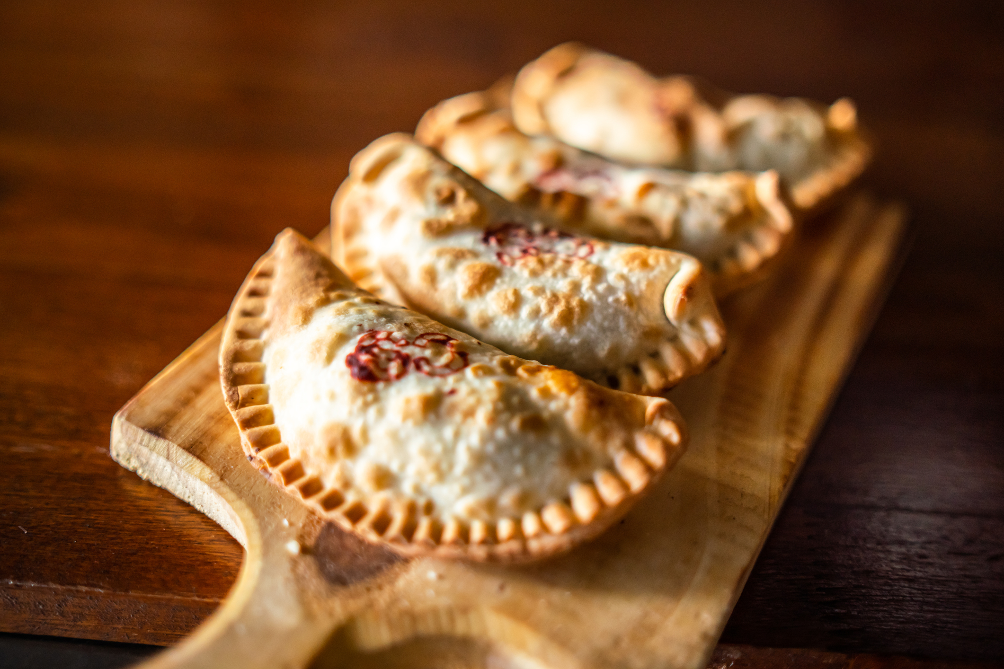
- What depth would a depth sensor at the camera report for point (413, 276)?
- 36.7 cm
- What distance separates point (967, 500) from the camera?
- 36.1 cm
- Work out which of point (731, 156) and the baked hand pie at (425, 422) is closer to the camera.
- the baked hand pie at (425, 422)
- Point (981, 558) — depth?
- 34.3 cm
